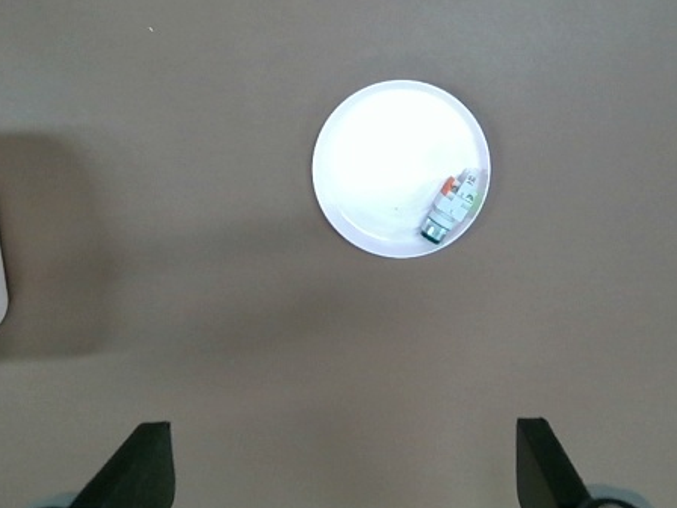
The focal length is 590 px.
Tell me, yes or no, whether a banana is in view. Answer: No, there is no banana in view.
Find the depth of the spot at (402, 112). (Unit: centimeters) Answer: Looks like 59.8 centimeters.
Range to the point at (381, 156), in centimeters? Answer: About 61.2 centimeters from the camera.
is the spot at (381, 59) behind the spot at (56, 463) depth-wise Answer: nope
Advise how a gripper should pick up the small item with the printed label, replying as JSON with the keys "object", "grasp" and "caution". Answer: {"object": "small labelled bottle", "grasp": "close the fingers across its narrow sides, near the middle of its body", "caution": "use gentle force and avoid pressing on the plate rim beside it"}
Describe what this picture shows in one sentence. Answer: A small bottle with a label lies near the edge of a round white plate on a plain grey-brown surface, with dark gripper fingers at the bottom of the view.
